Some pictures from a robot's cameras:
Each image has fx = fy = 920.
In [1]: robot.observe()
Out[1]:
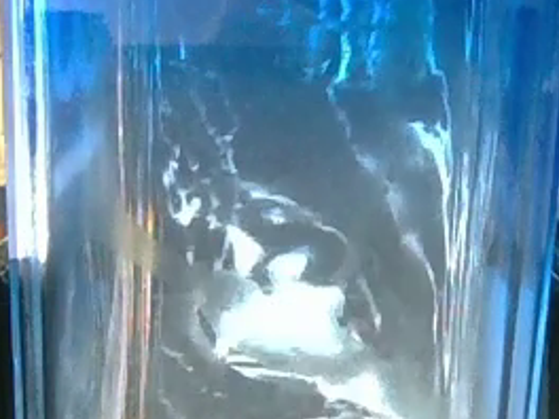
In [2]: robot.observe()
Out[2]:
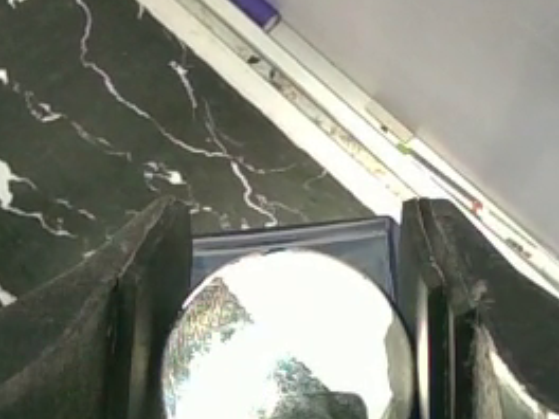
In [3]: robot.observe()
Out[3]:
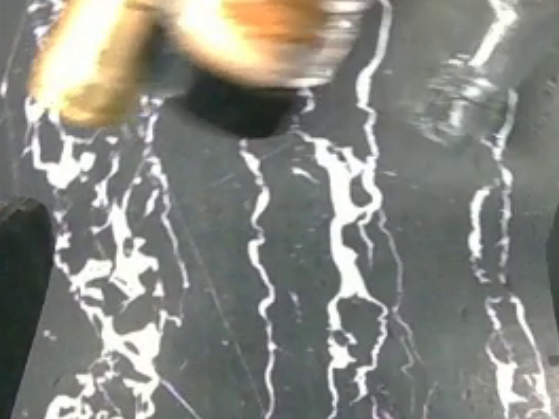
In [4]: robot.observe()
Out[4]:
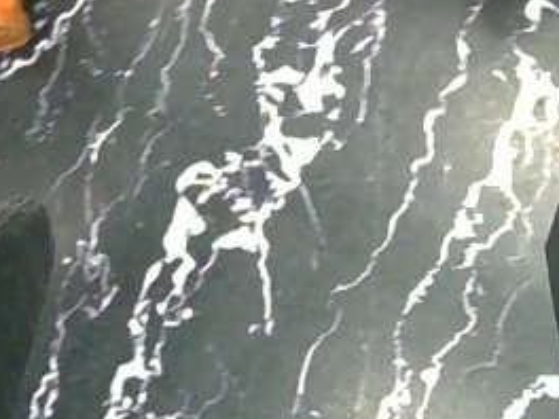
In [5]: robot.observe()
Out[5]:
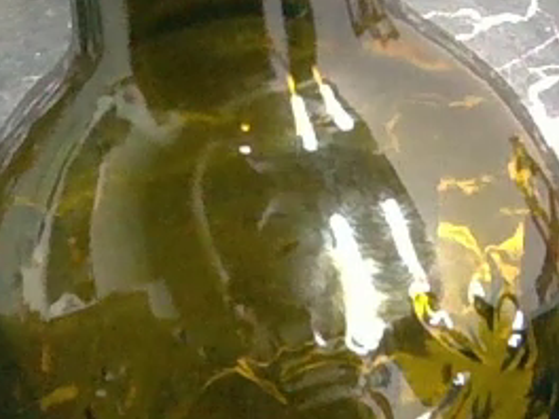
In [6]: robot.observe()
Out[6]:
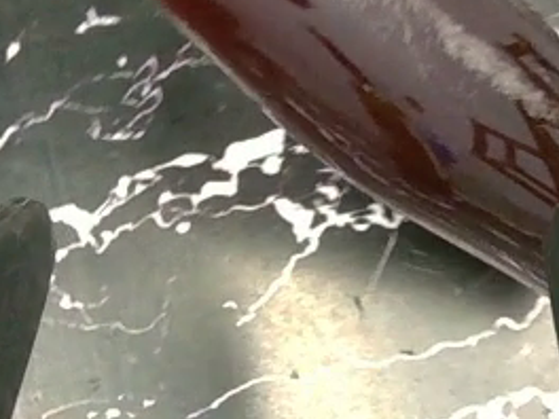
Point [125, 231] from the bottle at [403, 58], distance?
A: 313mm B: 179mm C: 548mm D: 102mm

B

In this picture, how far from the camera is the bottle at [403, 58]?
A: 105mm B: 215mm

B

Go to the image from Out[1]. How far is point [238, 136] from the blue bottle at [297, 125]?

6mm

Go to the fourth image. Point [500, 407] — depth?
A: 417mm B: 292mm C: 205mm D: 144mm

A

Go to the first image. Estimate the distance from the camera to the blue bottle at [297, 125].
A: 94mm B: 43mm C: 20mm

A

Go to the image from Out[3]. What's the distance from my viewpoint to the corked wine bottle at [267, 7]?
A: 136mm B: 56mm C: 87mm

A

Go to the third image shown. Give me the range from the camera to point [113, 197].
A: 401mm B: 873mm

A

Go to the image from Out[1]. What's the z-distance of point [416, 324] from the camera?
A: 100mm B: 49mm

A

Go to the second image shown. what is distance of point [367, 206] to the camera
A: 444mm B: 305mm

A

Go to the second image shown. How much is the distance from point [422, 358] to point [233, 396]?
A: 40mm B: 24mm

B

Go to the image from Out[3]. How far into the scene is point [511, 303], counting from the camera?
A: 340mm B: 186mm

A

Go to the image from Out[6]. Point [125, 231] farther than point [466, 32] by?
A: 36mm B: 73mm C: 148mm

C

